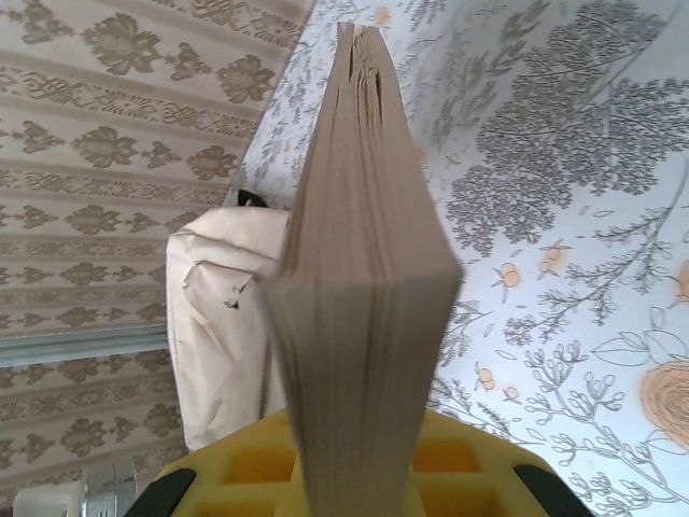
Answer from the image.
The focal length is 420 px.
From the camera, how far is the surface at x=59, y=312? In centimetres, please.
Approx. 76.6 centimetres.
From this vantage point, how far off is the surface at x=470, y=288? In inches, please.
Approx. 11.1 inches.
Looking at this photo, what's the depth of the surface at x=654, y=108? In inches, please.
Approx. 7.9 inches.
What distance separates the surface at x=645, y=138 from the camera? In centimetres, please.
Approx. 20.2 centimetres.
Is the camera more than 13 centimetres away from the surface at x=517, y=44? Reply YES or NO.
YES.
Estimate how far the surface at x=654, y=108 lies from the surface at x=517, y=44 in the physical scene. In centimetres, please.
Approx. 9.2 centimetres.
